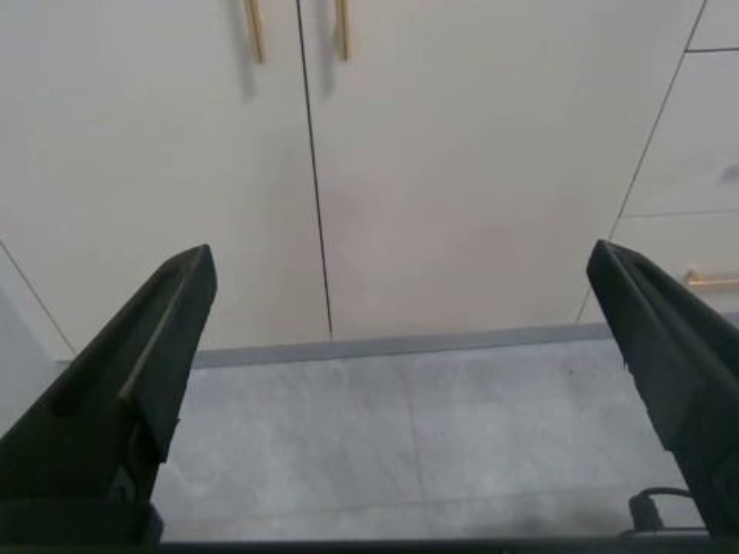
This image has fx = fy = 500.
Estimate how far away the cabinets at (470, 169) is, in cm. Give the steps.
Physical size: about 40.9 cm
Opposite edges: (317, 169), (633, 169)
Size in pixels = 633 - 317 = 316 px
Depth = focal length * physical size / size in pixels = 500 * 40.9 / 316 = 64.7 cm
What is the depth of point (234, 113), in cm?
55.0
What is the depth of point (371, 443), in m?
0.84
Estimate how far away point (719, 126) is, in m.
0.62
